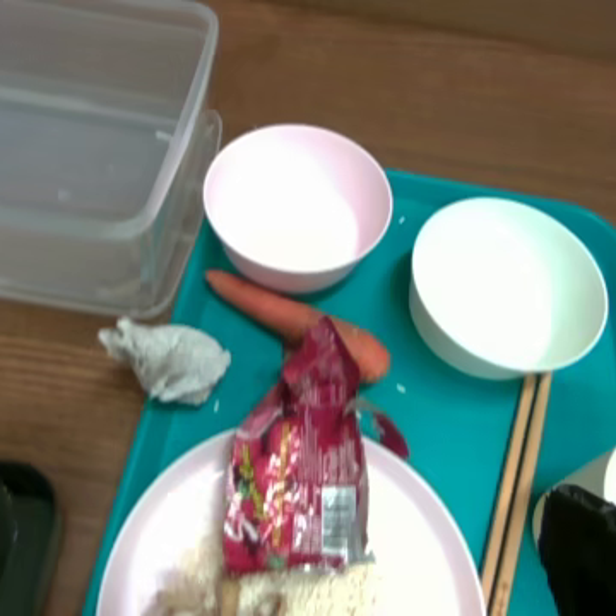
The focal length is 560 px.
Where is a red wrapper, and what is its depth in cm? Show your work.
Pixel: (298, 473)
Endpoints: (295, 353), (295, 567)
Apparent size = 567 - 353 = 214 px
Actual size ≈ 10.2 cm
Distance from the camera = focal length * actual size / apparent size = 560 * 10.2 / 214 = 26.7 cm
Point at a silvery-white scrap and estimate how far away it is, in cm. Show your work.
Pixel: (180, 360)
Endpoints: (112, 356), (224, 369)
Apparent size = sqrt((224 - 112)^2 + (369 - 356)^2) = 113 px
Actual size ≈ 6.2 cm
Distance from the camera = focal length * actual size / apparent size = 560 * 6.2 / 113 = 30.7 cm
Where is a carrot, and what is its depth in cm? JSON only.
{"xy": [283, 315], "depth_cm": 33.9}
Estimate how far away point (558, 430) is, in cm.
33.8
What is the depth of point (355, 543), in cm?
26.6
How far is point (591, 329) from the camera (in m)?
0.323
